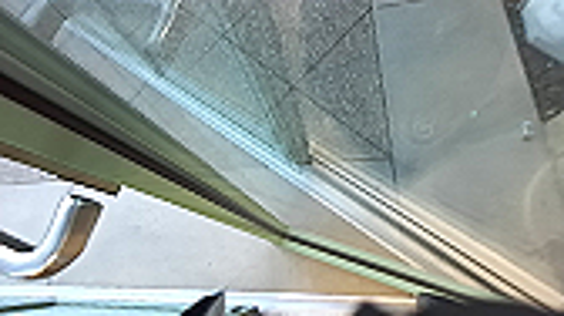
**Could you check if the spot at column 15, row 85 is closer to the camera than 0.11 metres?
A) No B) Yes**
A)

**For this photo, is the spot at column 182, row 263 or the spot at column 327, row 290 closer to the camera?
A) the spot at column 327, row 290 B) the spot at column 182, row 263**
A)

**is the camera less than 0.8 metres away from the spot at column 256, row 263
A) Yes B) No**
B)

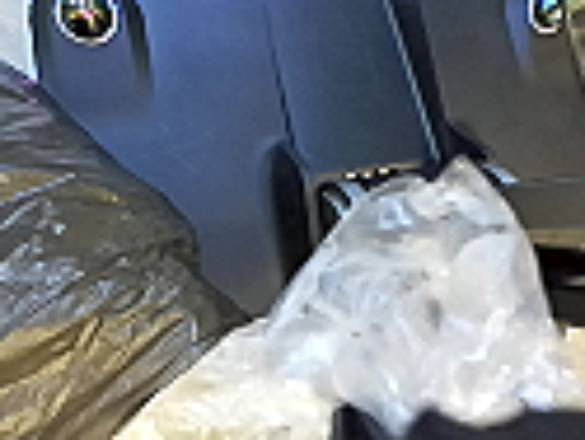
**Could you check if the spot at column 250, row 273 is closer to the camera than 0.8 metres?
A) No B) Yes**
B)

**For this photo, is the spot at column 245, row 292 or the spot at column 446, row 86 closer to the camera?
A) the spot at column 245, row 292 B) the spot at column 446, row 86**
A)

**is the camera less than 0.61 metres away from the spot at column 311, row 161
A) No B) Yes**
B)

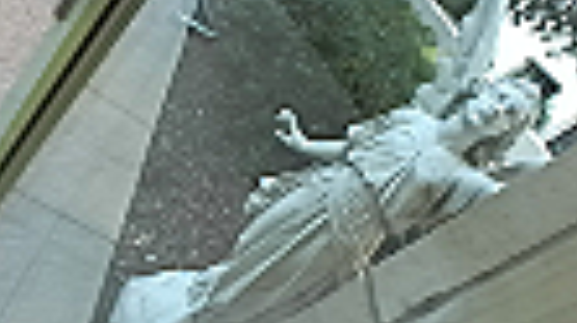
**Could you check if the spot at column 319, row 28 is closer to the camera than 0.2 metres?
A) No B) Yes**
A)

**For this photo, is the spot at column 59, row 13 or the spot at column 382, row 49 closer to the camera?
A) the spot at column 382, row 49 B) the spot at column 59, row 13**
A)

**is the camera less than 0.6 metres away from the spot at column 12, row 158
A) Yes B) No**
B)

